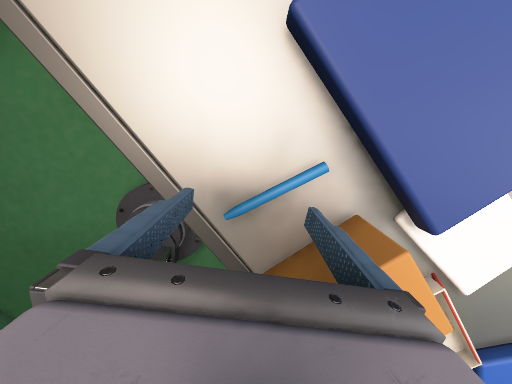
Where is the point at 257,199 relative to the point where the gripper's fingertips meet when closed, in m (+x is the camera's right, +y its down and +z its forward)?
(0.008, -0.007, 0.049)

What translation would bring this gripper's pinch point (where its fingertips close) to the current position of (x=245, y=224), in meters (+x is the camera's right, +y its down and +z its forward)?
(-0.011, 0.032, 0.075)

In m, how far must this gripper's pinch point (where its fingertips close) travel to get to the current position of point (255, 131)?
0.105

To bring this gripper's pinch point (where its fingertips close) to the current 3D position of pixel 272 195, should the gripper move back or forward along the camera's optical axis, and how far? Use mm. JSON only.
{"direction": "forward", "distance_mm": 46}

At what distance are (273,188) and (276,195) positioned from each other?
0.011 metres

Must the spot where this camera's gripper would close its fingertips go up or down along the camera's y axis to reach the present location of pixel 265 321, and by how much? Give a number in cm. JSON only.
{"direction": "down", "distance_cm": 2.3}

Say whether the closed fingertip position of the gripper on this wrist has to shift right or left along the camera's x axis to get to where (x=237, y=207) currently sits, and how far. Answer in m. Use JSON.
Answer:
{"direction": "left", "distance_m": 0.021}

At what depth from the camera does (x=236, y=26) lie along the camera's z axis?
0.211 meters

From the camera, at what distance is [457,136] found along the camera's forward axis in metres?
0.208

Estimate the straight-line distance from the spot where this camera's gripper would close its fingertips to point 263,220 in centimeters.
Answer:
8.1

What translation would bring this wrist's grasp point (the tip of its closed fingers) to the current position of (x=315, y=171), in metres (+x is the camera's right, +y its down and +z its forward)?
(0.086, -0.045, 0.039)

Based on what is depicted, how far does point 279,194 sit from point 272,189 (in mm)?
12

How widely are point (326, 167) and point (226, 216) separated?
0.154 metres

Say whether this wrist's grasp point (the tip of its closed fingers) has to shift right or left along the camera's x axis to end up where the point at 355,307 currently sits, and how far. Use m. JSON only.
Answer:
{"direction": "right", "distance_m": 0.042}

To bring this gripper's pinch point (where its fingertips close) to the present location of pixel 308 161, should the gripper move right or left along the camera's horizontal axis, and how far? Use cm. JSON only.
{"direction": "right", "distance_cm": 7.9}

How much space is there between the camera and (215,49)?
0.217 metres

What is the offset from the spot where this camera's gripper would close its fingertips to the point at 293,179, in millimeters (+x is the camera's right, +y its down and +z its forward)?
(57, -35, 43)

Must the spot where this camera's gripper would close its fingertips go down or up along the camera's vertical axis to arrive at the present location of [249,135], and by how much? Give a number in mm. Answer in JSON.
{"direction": "up", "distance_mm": 93}

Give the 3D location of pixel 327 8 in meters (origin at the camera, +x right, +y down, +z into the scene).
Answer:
(0.069, -0.178, 0.178)

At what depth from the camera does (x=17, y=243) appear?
1.074 m
